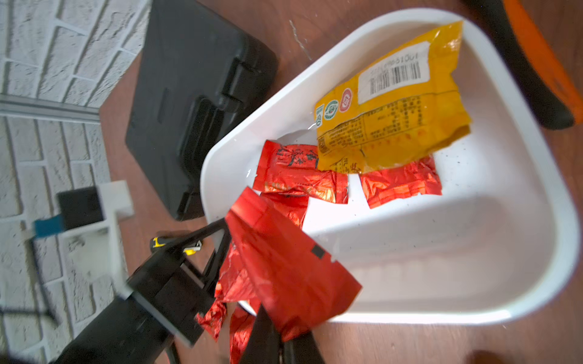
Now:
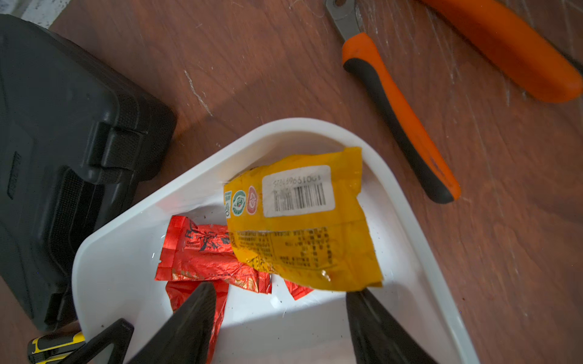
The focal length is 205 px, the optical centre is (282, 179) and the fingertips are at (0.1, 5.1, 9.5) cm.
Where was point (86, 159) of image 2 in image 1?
[220, 88]
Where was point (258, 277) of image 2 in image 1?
[336, 190]
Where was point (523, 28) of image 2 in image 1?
out of view
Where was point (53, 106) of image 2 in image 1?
[196, 49]
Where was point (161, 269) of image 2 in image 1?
[257, 181]
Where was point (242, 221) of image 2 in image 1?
[333, 122]
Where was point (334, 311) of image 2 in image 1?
[408, 223]
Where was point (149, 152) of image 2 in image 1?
[258, 90]
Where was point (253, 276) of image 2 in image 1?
[331, 188]
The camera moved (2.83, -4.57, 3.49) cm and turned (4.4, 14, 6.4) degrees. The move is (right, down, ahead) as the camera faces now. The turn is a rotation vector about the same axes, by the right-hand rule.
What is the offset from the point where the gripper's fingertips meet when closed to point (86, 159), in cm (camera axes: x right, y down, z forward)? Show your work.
Same point in image 1: (220, 88)
Lens distortion: small
With the camera's turn undone = (220, 88) rotated by (-4.4, -14, -6.4) degrees = (153, 108)
Disparity in x = 153 − 86 = 67 px
Pixels from centre = 153 − 282 = -129 px
Depth = (focal length × move right − pixels from centre × move ahead) ÷ disparity = (205 × 2.83 − (-129) × 3.49) ÷ 67 = (580.15 − (-450.21)) ÷ 67 = 1030.36 ÷ 67 = 15.4 cm
Right of the camera = (x − centre x) × depth ÷ focal length = (86 − 282) × 15.4 ÷ 205 = -14.7 cm
Down from the camera = (y − centre y) × depth ÷ focal length = (159 − 179) × 15.4 ÷ 205 = -1.5 cm
From the fingertips = (right, down, depth) − fingertips = (-14.7, -1.5, 15.4) − (0.1, 5.1, 9.5) = (-14.8, -6.6, 5.9) cm
Between the fingers? no
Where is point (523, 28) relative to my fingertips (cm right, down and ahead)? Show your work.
Same point in image 1: out of view, so can't triangulate
Depth by eye ≈ 10.2 cm
Right of the camera ≈ 12.1 cm
Down from the camera ≈ -7.0 cm
From the fingertips = (right, down, depth) − fingertips = (12.1, -7.0, 10.2) − (0.1, 5.1, 9.5) = (12.0, -12.1, 0.7) cm
Between the fingers? no
